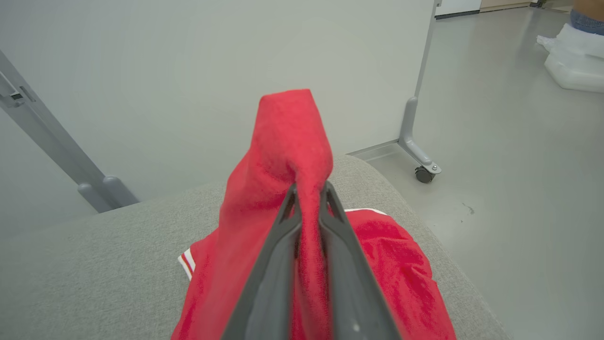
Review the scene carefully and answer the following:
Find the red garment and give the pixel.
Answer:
(283, 136)

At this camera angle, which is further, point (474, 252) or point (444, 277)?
point (474, 252)

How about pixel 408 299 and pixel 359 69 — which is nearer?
pixel 408 299

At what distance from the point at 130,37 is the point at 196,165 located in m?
0.350

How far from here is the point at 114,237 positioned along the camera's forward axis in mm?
318

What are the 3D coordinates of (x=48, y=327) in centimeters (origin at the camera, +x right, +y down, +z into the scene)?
(-26.6, 16.5, 22.5)

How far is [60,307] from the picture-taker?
24.1cm

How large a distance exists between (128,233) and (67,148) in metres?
0.422

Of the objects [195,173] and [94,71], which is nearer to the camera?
[94,71]

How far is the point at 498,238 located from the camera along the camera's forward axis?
0.610 m

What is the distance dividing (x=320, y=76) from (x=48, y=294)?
674 mm

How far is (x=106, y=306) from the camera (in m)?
0.239

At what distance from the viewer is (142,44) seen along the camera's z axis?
474 millimetres

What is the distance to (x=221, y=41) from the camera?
52.3cm

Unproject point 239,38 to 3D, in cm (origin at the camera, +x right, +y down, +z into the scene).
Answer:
(-14.1, -30.3, 53.1)

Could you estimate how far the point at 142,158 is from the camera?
0.626 m

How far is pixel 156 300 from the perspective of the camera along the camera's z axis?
0.242 meters

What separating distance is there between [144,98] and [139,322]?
1.613 feet
